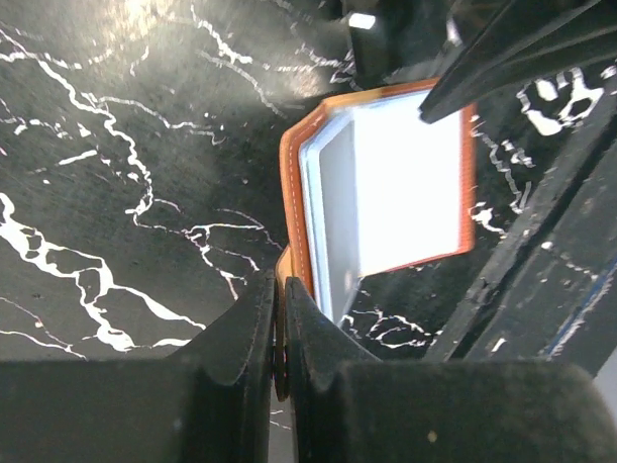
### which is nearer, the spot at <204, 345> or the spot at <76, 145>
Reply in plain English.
In the depth comparison of the spot at <204, 345> and the spot at <76, 145>, the closer one is the spot at <204, 345>.

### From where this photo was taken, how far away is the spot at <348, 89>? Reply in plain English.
The distance between the lens and the spot at <348, 89> is 8.8 inches.

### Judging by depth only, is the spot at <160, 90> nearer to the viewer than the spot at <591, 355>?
Yep.

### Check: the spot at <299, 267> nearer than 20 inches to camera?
Yep.

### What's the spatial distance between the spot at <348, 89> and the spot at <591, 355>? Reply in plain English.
From the spot at <348, 89> to the spot at <591, 355> it is 11.0 inches.

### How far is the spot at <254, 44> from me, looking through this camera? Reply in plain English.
In this image, the depth of the spot at <254, 44> is roughly 8.0 inches.

